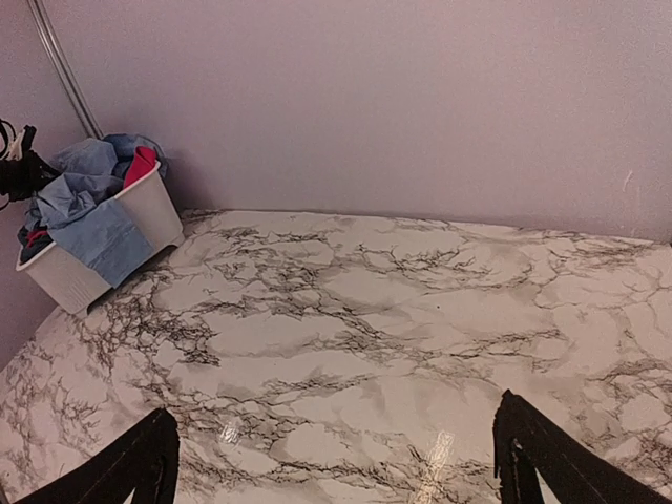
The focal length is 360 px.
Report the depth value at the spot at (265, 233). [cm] 63.8cm
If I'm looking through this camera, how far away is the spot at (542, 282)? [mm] 384mm
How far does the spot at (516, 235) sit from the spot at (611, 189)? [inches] 6.0in
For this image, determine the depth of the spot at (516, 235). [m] 0.456m
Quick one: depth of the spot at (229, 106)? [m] 0.571m
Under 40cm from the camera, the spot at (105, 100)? no
